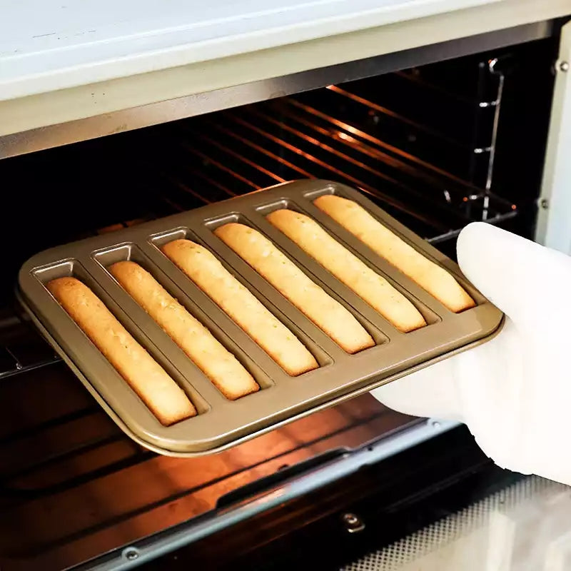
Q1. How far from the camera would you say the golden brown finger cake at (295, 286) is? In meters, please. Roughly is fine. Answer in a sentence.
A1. The estimated depth of the golden brown finger cake at (295, 286) from the camera is 0.76 meters.

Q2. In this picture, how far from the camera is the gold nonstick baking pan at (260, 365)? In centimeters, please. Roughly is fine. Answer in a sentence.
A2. From where the picture was taken, the gold nonstick baking pan at (260, 365) is about 70 centimeters away.

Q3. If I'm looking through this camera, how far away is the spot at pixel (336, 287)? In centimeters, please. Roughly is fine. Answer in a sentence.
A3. The spot at pixel (336, 287) has a depth from the camera of 76 centimeters.

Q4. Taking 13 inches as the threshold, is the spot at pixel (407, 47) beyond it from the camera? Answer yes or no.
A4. Yes.

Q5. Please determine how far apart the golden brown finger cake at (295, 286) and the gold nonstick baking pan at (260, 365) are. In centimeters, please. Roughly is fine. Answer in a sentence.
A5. As the crow flies, the golden brown finger cake at (295, 286) to the gold nonstick baking pan at (260, 365) is 7 centimeters.

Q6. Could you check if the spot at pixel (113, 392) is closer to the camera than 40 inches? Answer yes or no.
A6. Yes.

